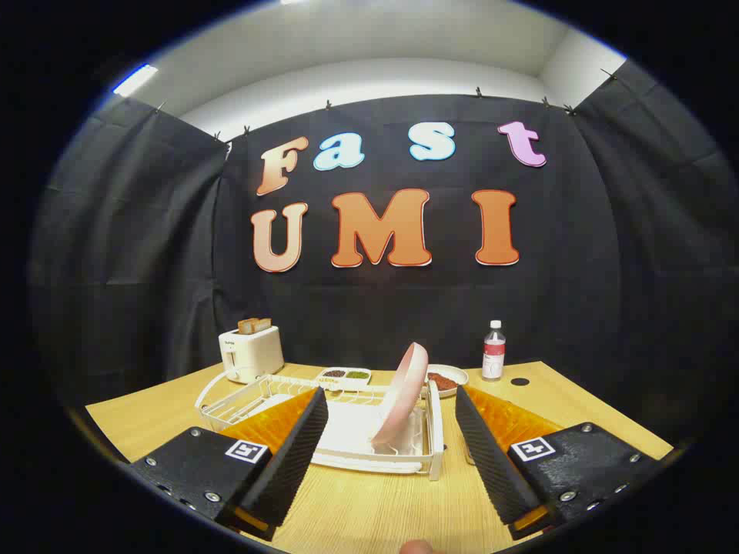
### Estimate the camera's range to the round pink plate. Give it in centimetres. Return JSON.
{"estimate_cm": 27.4}

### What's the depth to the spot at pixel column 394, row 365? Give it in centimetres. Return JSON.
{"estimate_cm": 83.6}

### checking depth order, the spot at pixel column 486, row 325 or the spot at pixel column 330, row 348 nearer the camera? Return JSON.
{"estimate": "spot at pixel column 486, row 325"}

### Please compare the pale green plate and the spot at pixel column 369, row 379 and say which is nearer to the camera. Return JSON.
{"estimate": null}

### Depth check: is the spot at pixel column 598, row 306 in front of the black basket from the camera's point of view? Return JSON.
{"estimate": null}

